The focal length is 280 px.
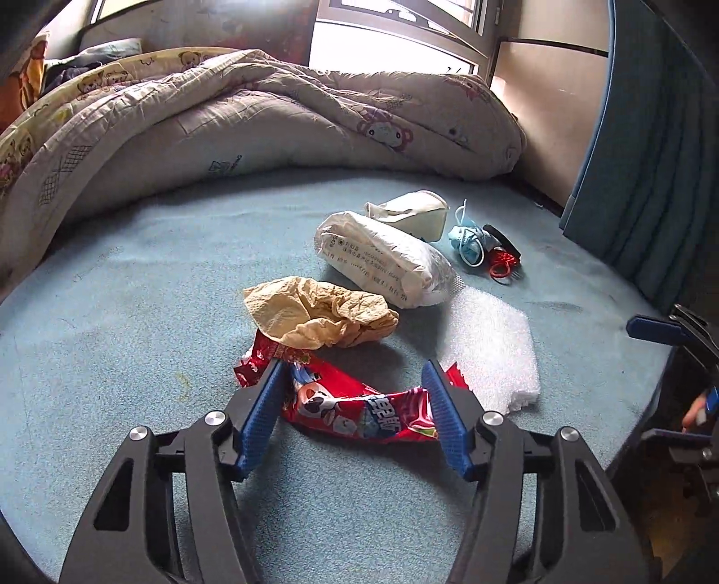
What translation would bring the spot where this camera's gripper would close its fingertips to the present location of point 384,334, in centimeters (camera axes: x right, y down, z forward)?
(1.5, -1.6, 1.4)

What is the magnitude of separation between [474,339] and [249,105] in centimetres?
40.2

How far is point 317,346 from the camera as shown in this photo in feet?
0.414

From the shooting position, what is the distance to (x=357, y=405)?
0.104m

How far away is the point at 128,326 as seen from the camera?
0.128 metres

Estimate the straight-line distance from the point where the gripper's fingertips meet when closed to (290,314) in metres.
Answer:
0.041

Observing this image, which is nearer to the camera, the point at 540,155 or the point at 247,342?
the point at 247,342

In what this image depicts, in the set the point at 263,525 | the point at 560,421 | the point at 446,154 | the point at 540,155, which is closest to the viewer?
the point at 263,525

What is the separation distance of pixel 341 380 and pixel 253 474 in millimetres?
57

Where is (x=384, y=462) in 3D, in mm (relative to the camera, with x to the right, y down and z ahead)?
(12, 69, 102)

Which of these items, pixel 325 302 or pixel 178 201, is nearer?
pixel 325 302

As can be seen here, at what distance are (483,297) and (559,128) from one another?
691 millimetres

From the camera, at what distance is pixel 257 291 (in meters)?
0.132

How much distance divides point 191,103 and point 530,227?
567 millimetres

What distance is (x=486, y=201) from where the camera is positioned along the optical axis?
46.4 centimetres

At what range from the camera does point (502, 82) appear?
60.7 cm

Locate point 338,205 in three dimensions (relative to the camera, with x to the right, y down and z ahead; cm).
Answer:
(-2.1, -10.9, 31.1)

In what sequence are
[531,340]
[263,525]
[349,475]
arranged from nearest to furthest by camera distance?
[263,525] < [349,475] < [531,340]

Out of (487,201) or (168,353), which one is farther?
(487,201)

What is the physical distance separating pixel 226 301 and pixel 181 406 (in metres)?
0.076

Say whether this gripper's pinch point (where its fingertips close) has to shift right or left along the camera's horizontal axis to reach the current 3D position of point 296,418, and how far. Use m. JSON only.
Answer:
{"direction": "left", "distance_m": 0.025}

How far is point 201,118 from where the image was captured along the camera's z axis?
10.59 inches

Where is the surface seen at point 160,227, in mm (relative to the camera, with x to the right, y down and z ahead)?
(-196, -71, 220)

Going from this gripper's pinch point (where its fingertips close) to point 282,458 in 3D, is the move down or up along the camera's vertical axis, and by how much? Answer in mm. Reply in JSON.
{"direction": "down", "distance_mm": 31}

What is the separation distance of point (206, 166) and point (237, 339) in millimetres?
291

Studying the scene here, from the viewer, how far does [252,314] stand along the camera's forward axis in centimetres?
12.2

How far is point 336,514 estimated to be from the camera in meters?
0.082
